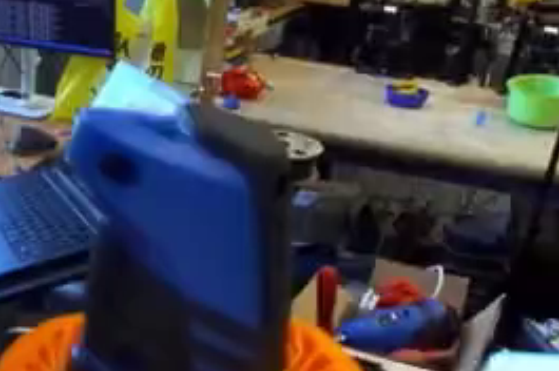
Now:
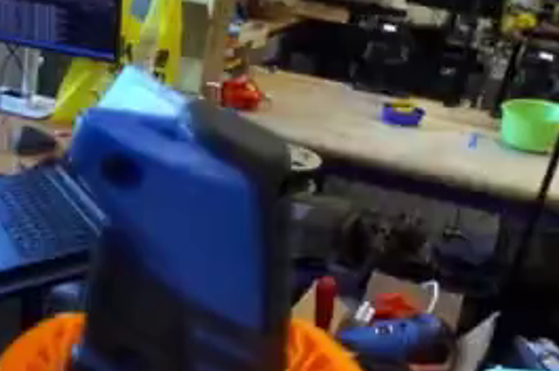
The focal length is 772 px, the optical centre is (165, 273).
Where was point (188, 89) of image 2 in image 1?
[189, 81]
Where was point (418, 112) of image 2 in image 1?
[422, 93]
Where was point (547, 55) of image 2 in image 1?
[552, 29]
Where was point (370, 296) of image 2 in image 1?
[374, 283]
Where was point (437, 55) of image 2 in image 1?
[442, 34]
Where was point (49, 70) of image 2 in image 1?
[47, 69]
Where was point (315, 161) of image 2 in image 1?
[317, 148]
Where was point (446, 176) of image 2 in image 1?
[451, 156]
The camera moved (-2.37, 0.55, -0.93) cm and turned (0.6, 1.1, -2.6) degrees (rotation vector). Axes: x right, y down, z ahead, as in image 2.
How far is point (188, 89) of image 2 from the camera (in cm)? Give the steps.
Match in image 1: (189, 81)
Lens distortion: small
With the camera's turn undone = (189, 81) rotated by (-0.6, -1.1, 2.6) degrees = (183, 91)
Parallax in x = 183 − 188 = -5 px, too small to triangulate
Estimated depth ≈ 236.8 cm
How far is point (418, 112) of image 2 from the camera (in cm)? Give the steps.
Match in image 1: (422, 93)
Lens distortion: small
With the camera's turn undone = (422, 93) rotated by (-0.6, -1.1, 2.6) degrees = (413, 114)
Parallax in x = 413 − 418 = -5 px, too small to triangulate
Estimated depth ≈ 247.6 cm
